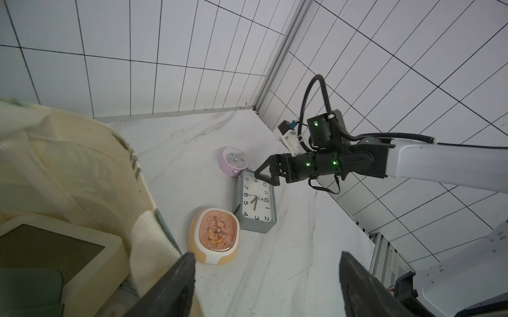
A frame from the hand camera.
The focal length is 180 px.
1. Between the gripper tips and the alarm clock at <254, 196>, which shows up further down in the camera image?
In the camera image, the gripper tips appear further down.
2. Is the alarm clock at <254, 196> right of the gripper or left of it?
To center on the alarm clock at <254, 196>, the arm must translate left.
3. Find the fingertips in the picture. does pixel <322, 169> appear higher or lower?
In the picture, pixel <322, 169> appears higher than the fingertips.
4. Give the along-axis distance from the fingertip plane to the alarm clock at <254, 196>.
The forward offset of the alarm clock at <254, 196> from the gripper's fingertips along the gripper's axis is 30.2 cm.
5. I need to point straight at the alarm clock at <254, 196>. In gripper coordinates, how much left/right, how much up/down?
Aligning the claw with the alarm clock at <254, 196> in the gripper frame takes 2.0 cm left and 19.6 cm down.
